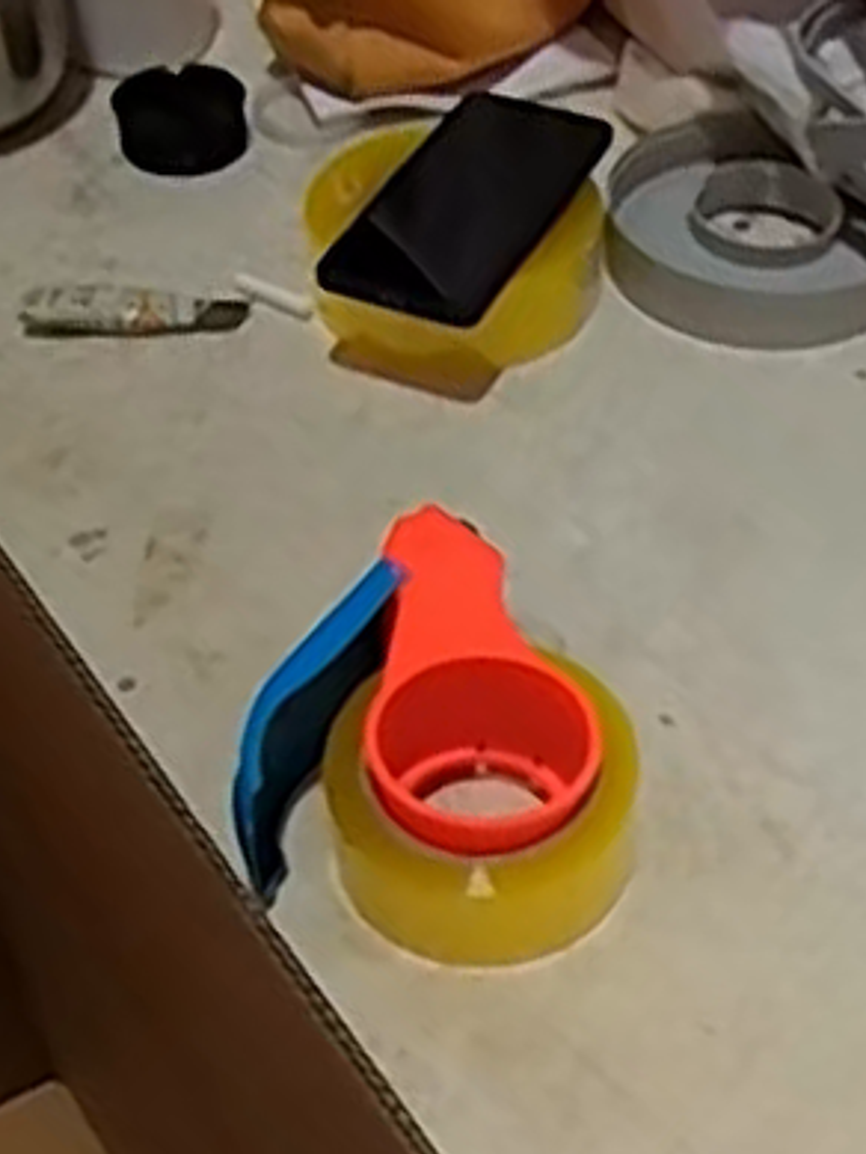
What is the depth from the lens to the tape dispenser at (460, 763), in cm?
61.5
